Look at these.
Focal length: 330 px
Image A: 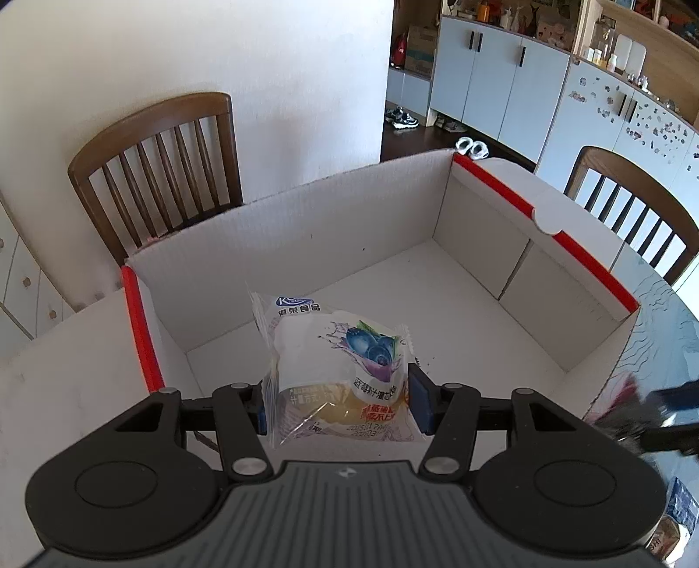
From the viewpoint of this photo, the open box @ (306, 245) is 24 cm away.
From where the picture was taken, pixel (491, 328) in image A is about 28 cm away.
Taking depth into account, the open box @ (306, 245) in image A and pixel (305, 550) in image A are 22 cm apart.
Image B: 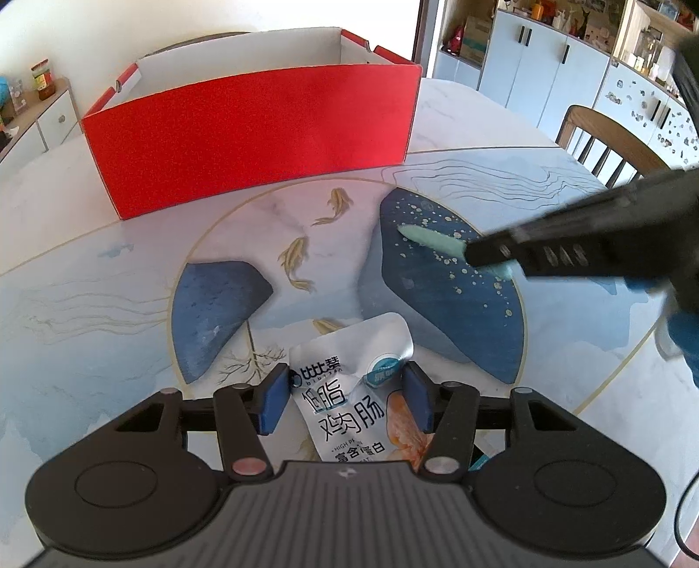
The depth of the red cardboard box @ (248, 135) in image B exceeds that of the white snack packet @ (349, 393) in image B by 10 cm.
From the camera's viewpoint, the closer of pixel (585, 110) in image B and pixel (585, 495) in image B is pixel (585, 495) in image B.
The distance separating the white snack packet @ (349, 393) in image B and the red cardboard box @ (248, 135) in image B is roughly 21 cm.
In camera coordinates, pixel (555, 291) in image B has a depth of 23 cm.
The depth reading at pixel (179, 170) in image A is 78 cm.
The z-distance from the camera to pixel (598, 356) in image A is 19 cm.
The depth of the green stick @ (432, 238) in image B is 24 cm.
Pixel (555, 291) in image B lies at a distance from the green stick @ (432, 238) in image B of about 11 cm.
